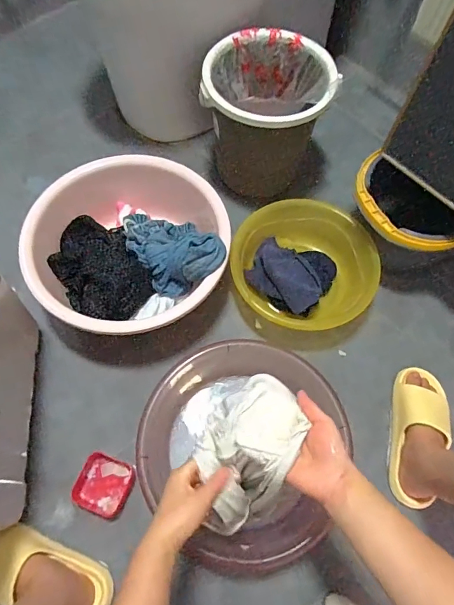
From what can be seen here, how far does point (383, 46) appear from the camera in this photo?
1049 millimetres

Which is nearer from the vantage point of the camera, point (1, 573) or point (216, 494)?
point (216, 494)

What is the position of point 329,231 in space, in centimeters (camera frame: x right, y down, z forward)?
(22.7, -15.8, 87.9)

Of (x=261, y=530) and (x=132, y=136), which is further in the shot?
(x=132, y=136)

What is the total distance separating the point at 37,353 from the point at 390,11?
45.49 inches

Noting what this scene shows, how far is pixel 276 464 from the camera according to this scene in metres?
0.465

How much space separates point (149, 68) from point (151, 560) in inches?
40.03

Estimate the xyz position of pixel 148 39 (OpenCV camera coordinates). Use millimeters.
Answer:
(-186, -621, 941)

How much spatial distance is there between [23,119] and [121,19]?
0.346 m

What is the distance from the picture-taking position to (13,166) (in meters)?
1.006

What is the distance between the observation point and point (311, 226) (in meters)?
0.899

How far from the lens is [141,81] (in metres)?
0.987

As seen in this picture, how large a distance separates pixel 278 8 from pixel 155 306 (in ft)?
2.336

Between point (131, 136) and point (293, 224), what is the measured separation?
49.2cm

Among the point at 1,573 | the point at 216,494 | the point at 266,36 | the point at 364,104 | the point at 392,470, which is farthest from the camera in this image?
the point at 364,104

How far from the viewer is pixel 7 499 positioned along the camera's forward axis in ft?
2.326

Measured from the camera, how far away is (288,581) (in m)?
0.702

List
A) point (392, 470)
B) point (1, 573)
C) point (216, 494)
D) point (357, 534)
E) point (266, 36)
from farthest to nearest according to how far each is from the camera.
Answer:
point (266, 36) > point (392, 470) > point (1, 573) > point (216, 494) > point (357, 534)

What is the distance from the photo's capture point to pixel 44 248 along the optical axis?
783mm

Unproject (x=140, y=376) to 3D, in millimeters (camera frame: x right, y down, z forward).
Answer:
(-190, 162, 874)

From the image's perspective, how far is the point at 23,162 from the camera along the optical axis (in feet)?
3.311

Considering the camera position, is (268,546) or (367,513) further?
(268,546)

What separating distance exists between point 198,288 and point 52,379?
0.353 meters
